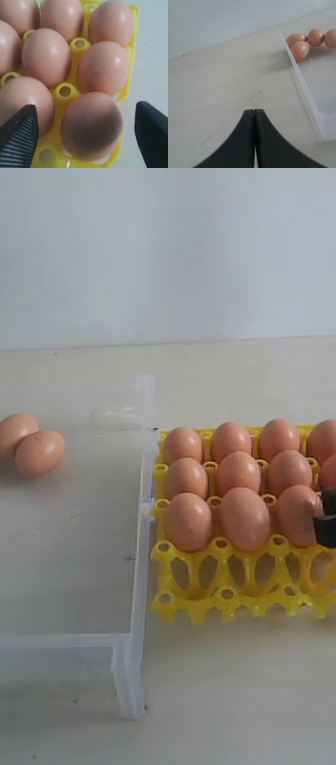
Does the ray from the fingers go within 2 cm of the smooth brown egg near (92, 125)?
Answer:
yes
